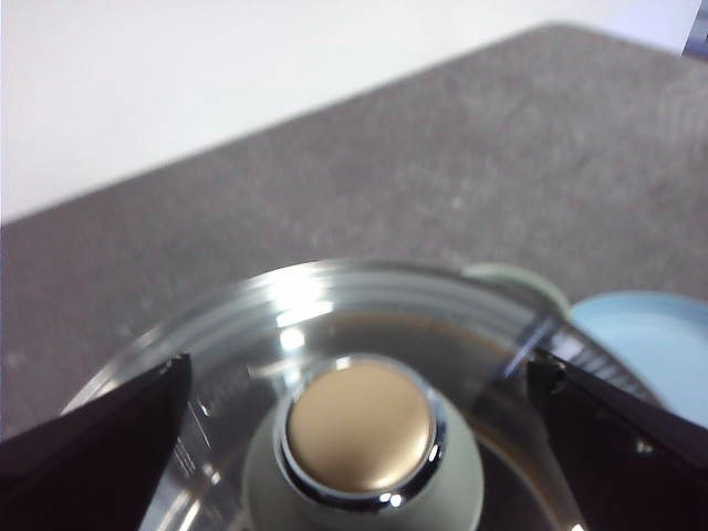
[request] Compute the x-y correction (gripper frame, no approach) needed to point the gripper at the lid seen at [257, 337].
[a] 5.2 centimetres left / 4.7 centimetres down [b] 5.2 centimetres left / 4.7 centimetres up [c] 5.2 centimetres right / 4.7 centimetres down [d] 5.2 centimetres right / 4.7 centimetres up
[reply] [a] 5.2 centimetres left / 4.7 centimetres down
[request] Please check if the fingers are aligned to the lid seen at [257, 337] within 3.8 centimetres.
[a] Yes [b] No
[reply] [b] No
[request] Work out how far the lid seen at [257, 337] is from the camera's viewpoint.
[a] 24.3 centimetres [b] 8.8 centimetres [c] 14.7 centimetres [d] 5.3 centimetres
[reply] [a] 24.3 centimetres
